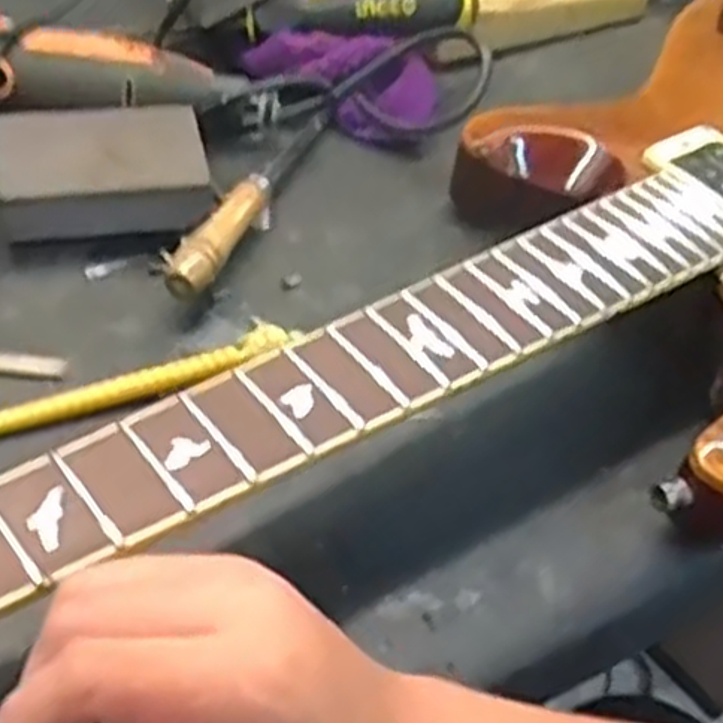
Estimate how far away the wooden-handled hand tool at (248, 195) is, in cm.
55.2
